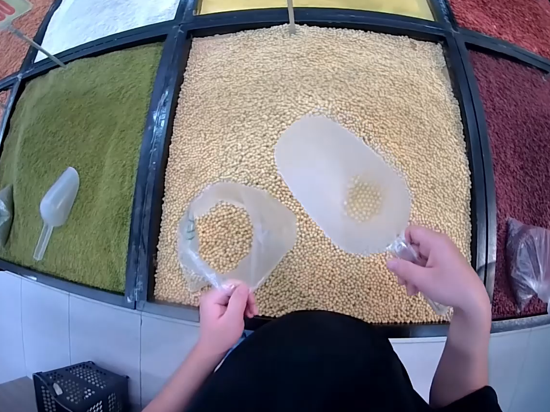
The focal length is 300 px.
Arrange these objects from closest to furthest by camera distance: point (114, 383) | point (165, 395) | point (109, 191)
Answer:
1. point (165, 395)
2. point (109, 191)
3. point (114, 383)

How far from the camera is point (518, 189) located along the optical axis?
1.917ft

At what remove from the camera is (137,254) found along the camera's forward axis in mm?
623

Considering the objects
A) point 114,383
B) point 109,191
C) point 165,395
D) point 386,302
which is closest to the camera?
point 165,395

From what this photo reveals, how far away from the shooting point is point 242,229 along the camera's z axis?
0.586 meters

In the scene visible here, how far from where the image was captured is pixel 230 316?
0.378 meters

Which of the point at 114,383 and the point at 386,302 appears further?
the point at 114,383

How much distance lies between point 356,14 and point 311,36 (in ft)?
0.535

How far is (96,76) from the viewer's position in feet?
2.415

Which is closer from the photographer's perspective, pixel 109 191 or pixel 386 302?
pixel 386 302

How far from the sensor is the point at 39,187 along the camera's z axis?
642mm

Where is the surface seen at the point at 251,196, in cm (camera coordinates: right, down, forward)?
(-4.0, -1.7, 51.1)

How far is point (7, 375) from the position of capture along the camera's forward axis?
1.266 metres

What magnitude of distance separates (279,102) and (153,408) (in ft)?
2.031

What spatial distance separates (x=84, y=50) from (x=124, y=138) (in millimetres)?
410

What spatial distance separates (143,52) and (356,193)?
29.57 inches

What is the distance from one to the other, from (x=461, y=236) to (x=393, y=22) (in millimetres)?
589

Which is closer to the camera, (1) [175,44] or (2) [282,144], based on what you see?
(2) [282,144]

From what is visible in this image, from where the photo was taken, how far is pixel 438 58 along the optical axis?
2.183 feet

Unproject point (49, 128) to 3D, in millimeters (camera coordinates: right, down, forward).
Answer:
(-623, -226, 636)

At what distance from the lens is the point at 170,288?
2.083 feet

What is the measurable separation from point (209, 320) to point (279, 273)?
257 millimetres

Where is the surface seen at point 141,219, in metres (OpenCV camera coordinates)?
(-0.306, 0.031, 0.638)
